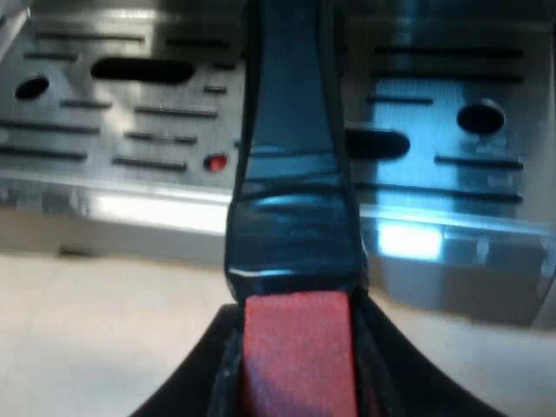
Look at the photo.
Is it pixel 286,321 or pixel 72,365 that's closer to the camera?
Pixel 286,321 is nearer.

Quick check: how far is pixel 507,152 from pixel 72,365? Round it.
Looks like 22 cm.

Can you measure pixel 286,321 to pixel 426,26? Round it.
It comes to 21 cm.

